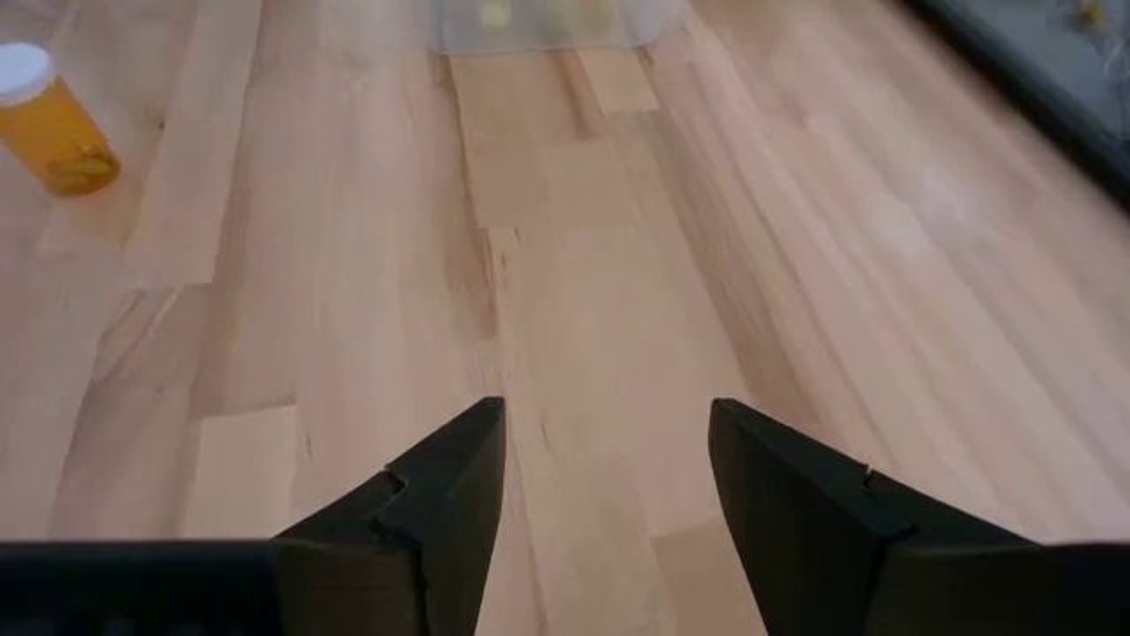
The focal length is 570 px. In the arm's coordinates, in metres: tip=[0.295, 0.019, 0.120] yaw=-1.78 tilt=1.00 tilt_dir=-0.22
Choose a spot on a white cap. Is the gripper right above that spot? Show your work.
White cap: at (37, 80)
Where the gripper would land: (583, 583)
Offset right in the picture ≈ -0.270 m
Offset up in the picture ≈ 0.215 m
Picture right, in the arm's axes = (cos(yaw), sin(yaw)) = (cos(-1.78), sin(-1.78)) = (-0.208, -0.978)
Picture up, in the arm's axes = (-sin(yaw), cos(yaw)) = (0.978, -0.208)
Move = offset right × picture right + offset up × picture up = -0.270 × (-0.208, -0.978) + 0.215 × (0.978, -0.208) = (0.266, 0.219) m
Target = tip + move = (0.295, 0.019) + (0.266, 0.219) = (0.561, 0.238) m
Length of the move = √(0.266² + 0.219²) = 0.345 m
Lined up (within 0.02 m)? 0.345 ≥ 0.02, so no
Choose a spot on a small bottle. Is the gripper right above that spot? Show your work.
Small bottle: at (53, 138)
Where the gripper would land: (583, 583)
Offset right in the picture ≈ -0.280 m
Offset up in the picture ≈ 0.208 m
Picture right, in the arm's axes = (cos(yaw), sin(yaw)) = (cos(-1.78), sin(-1.78)) = (-0.208, -0.978)
Picture up, in the arm's axes = (-sin(yaw), cos(yaw)) = (0.978, -0.208)
Move = offset right × picture right + offset up × picture up = -0.280 × (-0.208, -0.978) + 0.208 × (0.978, -0.208) = (0.262, 0.231) m
Target = tip + move = (0.295, 0.019) + (0.262, 0.231) = (0.557, 0.250) m
Length of the move = √(0.262² + 0.231²) = 0.349 m
Lined up (within 0.02 m)? 0.349 ≥ 0.02, so no
